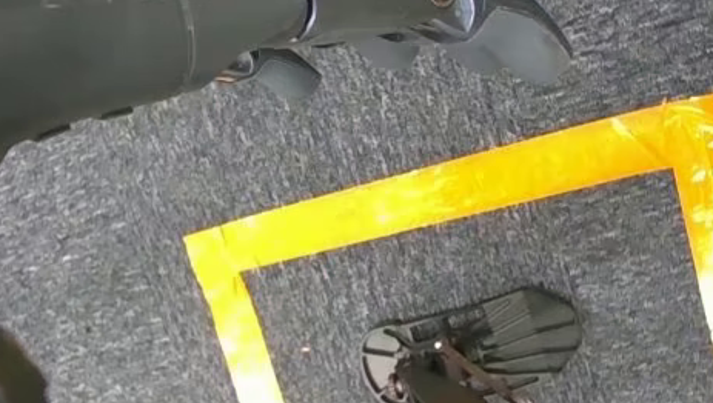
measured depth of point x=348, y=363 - 614 mm.
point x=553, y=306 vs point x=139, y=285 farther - Point x=139, y=285.
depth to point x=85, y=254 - 682 mm.
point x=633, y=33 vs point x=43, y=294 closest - Point x=633, y=33.
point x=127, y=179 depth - 650 mm.
